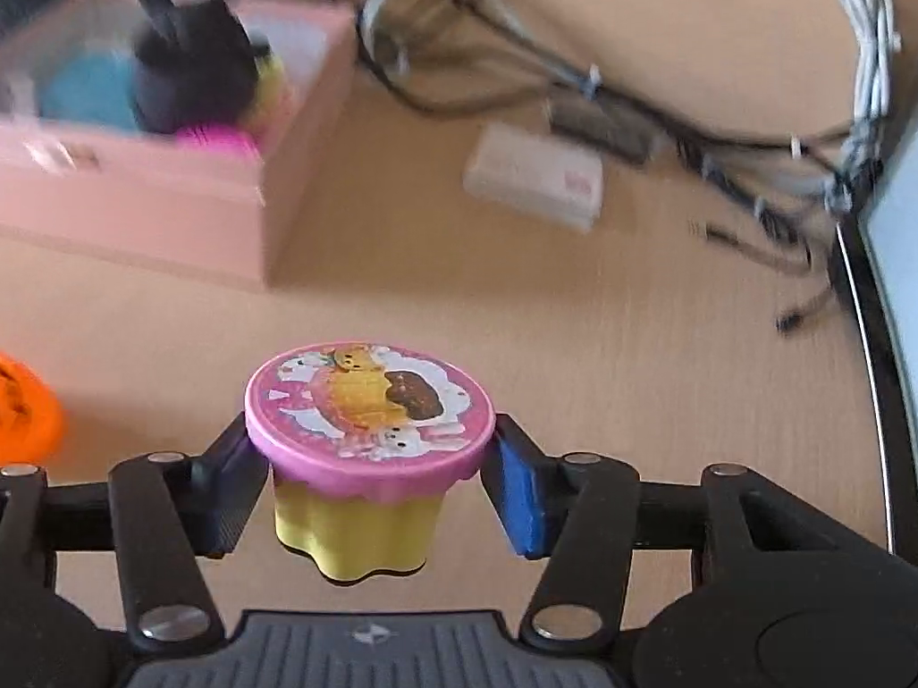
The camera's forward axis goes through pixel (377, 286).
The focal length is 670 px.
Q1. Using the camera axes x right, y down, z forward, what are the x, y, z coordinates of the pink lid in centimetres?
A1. (0.0, 2.8, 11.9)

